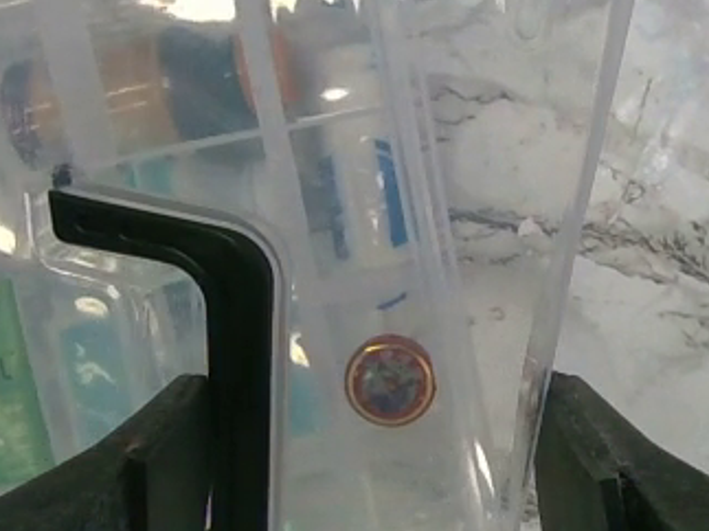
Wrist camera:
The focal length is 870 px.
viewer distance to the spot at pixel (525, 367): 347 millimetres
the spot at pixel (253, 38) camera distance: 324 millimetres
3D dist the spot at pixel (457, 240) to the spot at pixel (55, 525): 271 millimetres
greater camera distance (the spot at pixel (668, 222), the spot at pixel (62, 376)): the spot at pixel (668, 222)
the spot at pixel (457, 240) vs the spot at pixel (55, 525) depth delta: 260 millimetres
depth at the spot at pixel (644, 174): 333 millimetres
